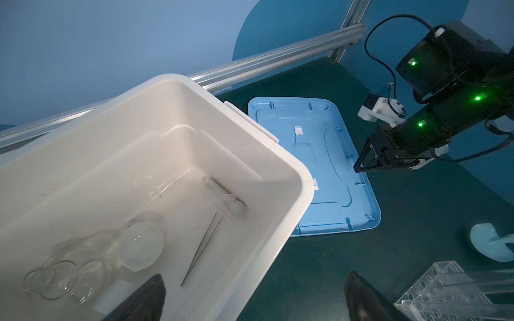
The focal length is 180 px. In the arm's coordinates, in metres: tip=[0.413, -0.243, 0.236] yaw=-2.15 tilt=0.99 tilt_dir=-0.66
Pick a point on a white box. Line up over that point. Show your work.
White box: pixel (278, 155)
Spot straight below the gripper: (243, 284)
Offset right in the picture: about 0.036 m
Offset up in the picture: about 0.115 m
Picture right, in the arm's axes = (cos(yaw), sin(yaw)) = (cos(-2.15), sin(-2.15)) = (-0.547, -0.837)
Picture up, in the arm's axes = (-sin(yaw), cos(yaw)) = (0.837, -0.547)
Move = offset right * picture right + offset up * picture up = 0.036 * (-0.547, -0.837) + 0.115 * (0.837, -0.547) = (0.077, -0.093) m
New position = tip + move = (0.413, -0.243) + (0.077, -0.093) = (0.490, -0.336) m
Distance to move = sqrt(0.077^2 + (-0.093)^2) = 0.121 m
Already lined up (within 0.02 m)? 0.121 >= 0.02, so no
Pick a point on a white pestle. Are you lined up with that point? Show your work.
White pestle: pixel (222, 194)
Spot straight below the gripper: (243, 284)
Offset right in the picture: about -0.029 m
Offset up in the picture: about 0.135 m
Picture right, in the arm's axes = (cos(yaw), sin(yaw)) = (cos(-2.15), sin(-2.15)) = (-0.547, -0.837)
Picture up, in the arm's axes = (-sin(yaw), cos(yaw)) = (0.837, -0.547)
Move = offset right * picture right + offset up * picture up = -0.029 * (-0.547, -0.837) + 0.135 * (0.837, -0.547) = (0.129, -0.050) m
New position = tip + move = (0.413, -0.243) + (0.129, -0.050) = (0.542, -0.293) m
Distance to move = sqrt(0.129^2 + (-0.050)^2) = 0.138 m
Lined up (within 0.02 m)? 0.138 >= 0.02, so no
